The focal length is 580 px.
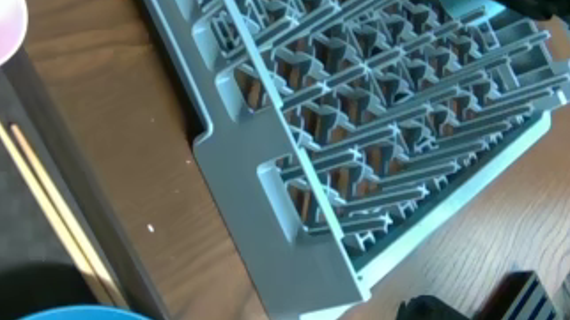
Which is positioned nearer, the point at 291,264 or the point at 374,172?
the point at 291,264

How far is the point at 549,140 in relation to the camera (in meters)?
0.820

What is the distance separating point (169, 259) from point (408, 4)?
408mm

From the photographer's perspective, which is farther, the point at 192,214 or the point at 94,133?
the point at 192,214

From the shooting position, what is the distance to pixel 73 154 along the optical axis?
37.8cm

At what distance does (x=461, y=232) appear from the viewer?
2.111ft

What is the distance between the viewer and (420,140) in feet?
1.992

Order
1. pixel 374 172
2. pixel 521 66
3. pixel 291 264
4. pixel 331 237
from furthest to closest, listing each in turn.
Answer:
1. pixel 521 66
2. pixel 374 172
3. pixel 291 264
4. pixel 331 237

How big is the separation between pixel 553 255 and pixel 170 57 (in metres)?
0.543

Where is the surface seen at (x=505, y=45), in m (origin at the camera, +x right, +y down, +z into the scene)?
(0.273, -0.146, 0.759)

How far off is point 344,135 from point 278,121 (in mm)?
183

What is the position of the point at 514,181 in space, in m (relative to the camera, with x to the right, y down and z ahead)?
(0.270, 0.024, 0.736)

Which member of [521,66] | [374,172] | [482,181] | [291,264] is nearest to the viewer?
[291,264]

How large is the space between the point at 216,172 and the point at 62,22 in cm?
16.0

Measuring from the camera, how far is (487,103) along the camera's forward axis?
713mm

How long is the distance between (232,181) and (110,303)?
123mm

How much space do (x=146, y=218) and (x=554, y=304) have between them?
0.538 meters

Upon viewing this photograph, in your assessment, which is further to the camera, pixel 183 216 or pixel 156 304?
pixel 183 216

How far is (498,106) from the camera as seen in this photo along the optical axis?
69.6 centimetres

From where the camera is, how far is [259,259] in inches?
17.36

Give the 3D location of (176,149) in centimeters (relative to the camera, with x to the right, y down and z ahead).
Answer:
(-8.4, -0.8, 43.8)

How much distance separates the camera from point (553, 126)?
0.835 m

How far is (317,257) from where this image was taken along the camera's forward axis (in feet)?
1.314
